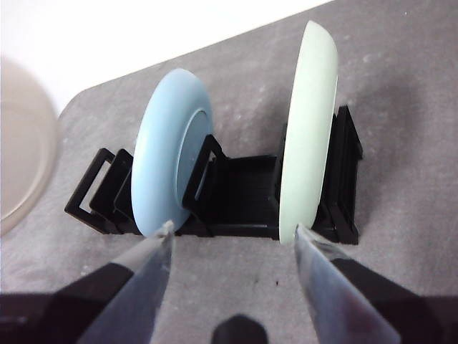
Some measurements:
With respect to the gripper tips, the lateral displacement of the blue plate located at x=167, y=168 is 63mm to the left.
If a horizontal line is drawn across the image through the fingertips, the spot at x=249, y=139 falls above it.
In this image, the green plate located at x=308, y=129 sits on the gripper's right.
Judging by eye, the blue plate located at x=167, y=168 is 305mm from the camera.
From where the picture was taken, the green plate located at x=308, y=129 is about 215mm away.
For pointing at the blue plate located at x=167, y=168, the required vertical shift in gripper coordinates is down.
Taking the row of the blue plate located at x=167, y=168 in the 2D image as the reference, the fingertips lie below it.
